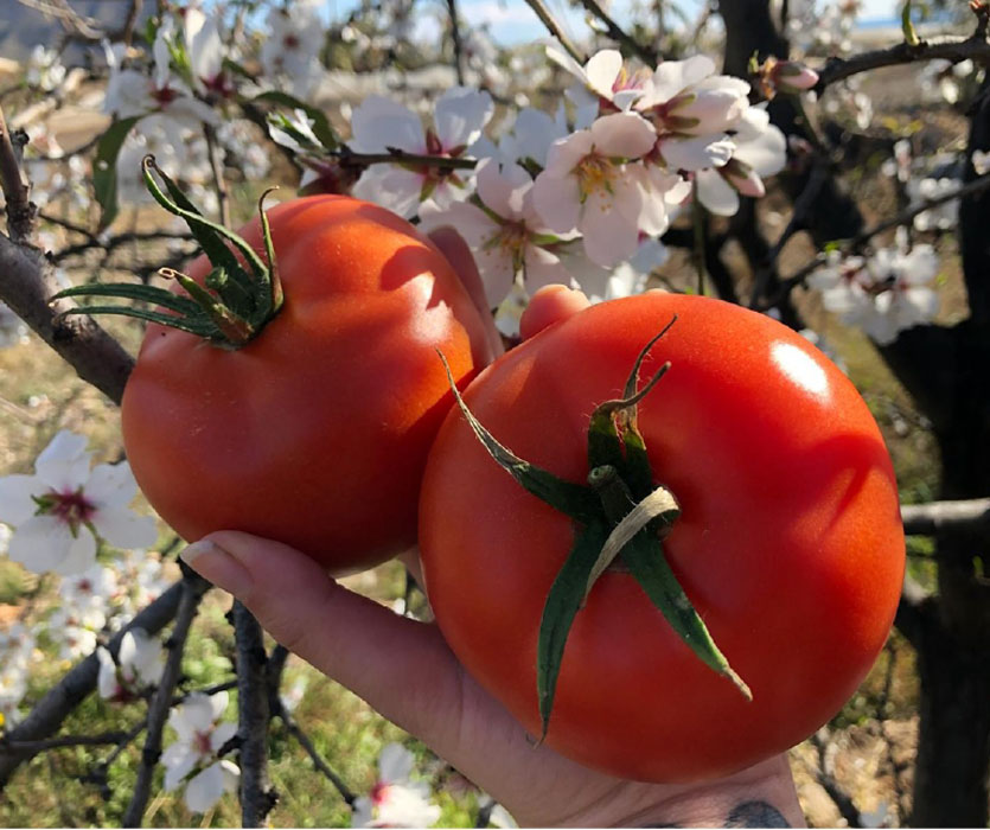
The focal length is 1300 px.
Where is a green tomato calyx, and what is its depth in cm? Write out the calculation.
Location: (607, 529)
Edge pixels: (543, 735), (593, 412)
Size in the image = √((593 − 543)² + (735 − 412)²) = 327 px
True size ≈ 6.1 cm
Distance from the camera = focal length × true size ÷ size in the image = 1300 × 6.1 ÷ 327 = 24.3 cm
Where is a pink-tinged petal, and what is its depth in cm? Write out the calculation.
Location: (697, 152)
Edge pixels: (660, 154), (734, 149)
Size in the image = √((734 − 660)² + (154 − 149)²) = 74 px
True size ≈ 1.8 cm
Distance from the camera = focal length × true size ÷ size in the image = 1300 × 1.8 ÷ 74 = 31.6 cm
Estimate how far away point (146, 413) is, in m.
0.282
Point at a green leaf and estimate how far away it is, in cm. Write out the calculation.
Location: (562, 615)
Edge pixels: (541, 739), (591, 523)
Size in the image = √((591 − 541)² + (739 − 523)²) = 222 px
True size ≈ 4.1 cm
Distance from the camera = focal length × true size ÷ size in the image = 1300 × 4.1 ÷ 222 = 24.0 cm
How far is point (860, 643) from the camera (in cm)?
24.6
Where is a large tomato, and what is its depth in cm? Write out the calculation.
Location: (726, 546)
Edge pixels: (455, 410), (875, 656)
Size in the image = √((875 − 455)² + (656 − 410)²) = 487 px
True size ≈ 9.3 cm
Distance from the camera = focal length × true size ÷ size in the image = 1300 × 9.3 ÷ 487 = 24.8 cm
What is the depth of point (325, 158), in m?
0.353
